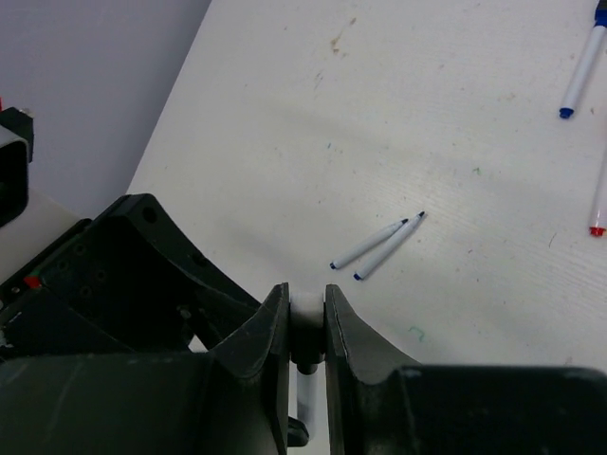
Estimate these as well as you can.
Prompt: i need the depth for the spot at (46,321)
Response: 12.9 centimeters

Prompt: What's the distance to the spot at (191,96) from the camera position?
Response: 58.1 centimeters

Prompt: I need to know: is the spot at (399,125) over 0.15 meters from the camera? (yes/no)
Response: yes

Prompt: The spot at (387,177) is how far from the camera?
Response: 36.1 centimeters

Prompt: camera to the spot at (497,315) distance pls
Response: 28.5 centimeters

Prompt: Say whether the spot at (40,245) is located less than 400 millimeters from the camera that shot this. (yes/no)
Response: yes

